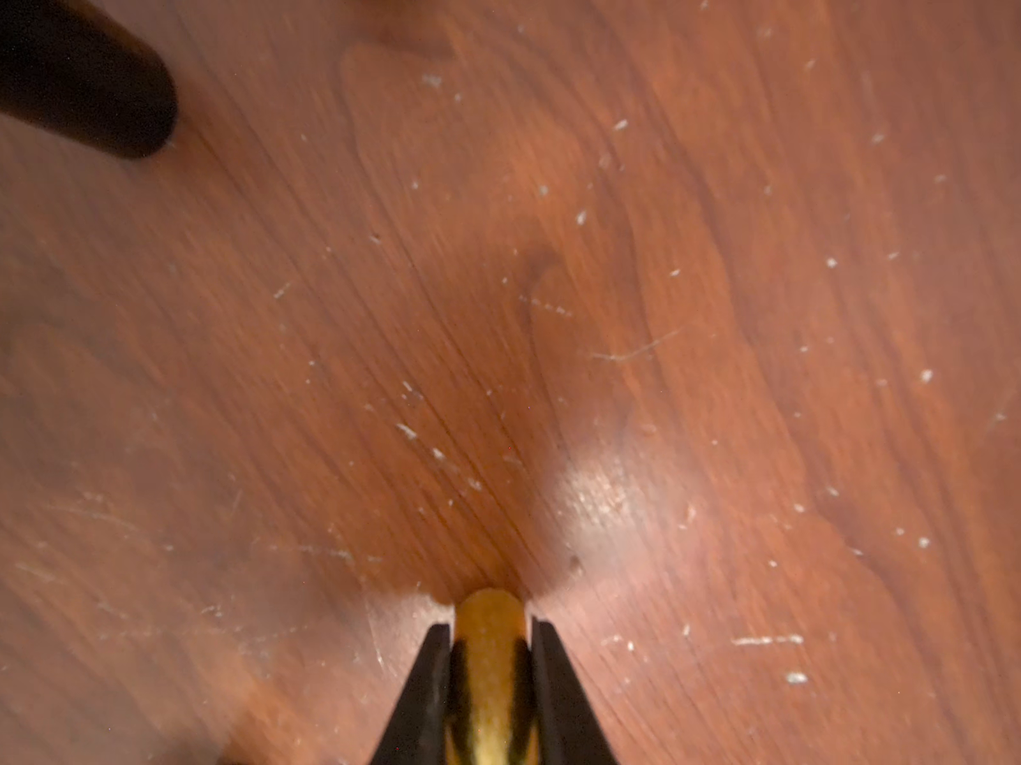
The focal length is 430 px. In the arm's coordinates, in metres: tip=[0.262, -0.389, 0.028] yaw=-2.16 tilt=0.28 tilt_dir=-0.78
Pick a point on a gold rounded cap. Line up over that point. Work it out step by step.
Gold rounded cap: pixel (491, 616)
Where the gripper would land: (494, 636)
Offset right in the picture: about -0.002 m
Offset up in the picture: about 0.006 m
Picture right, in the arm's axes = (cos(yaw), sin(yaw)) = (cos(-2.16), sin(-2.16)) = (-0.556, -0.831)
Picture up, in the arm's axes = (-sin(yaw), cos(yaw)) = (0.831, -0.556)
Move = offset right * picture right + offset up * picture up = -0.002 * (-0.556, -0.831) + 0.006 * (0.831, -0.556) = (0.006, -0.002) m
Goal = tip + move = (0.262, -0.389) + (0.006, -0.002) = (0.268, -0.391) m
Distance to move = sqrt(0.006^2 + (-0.002)^2) = 0.006 m
Lined up to begin with (within 0.02 m)? 0.006 < 0.02, so yes
